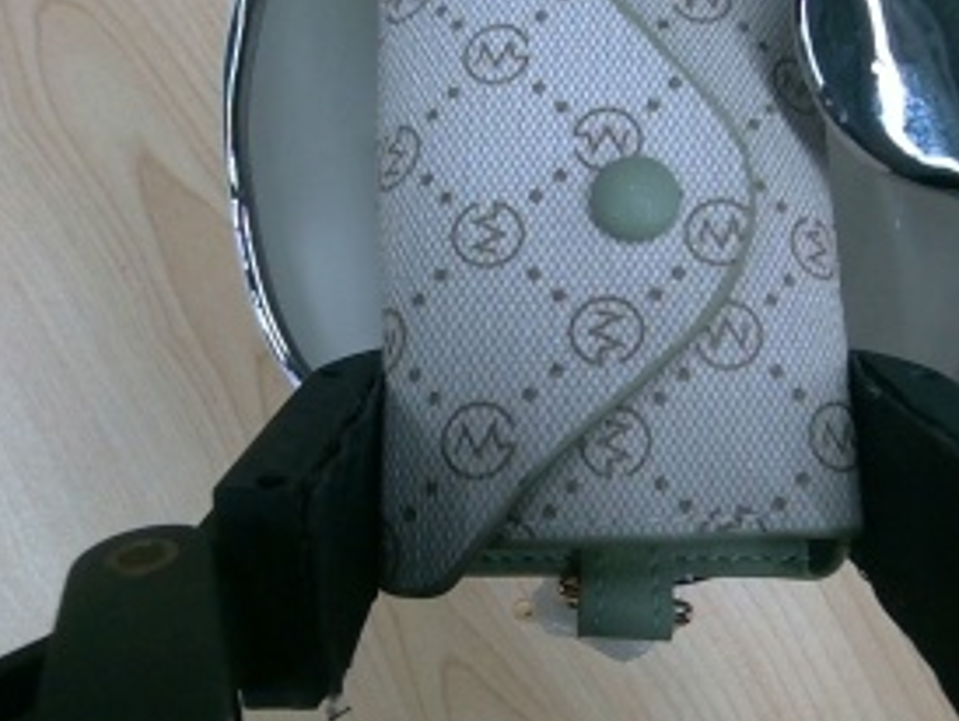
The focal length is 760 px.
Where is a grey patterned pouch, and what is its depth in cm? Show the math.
Position in the image: (621, 449)
Edges: (387, 286), (835, 282)
Apparent size = sqrt((835 - 387)^2 + (286 - 282)^2) = 448 px
Physical size: about 5.0 cm
Distance from the camera = focal length * physical size / apparent size = 760 * 5.0 / 448 = 8.5 cm
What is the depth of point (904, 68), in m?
0.09
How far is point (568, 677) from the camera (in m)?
0.22
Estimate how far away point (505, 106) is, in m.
0.08
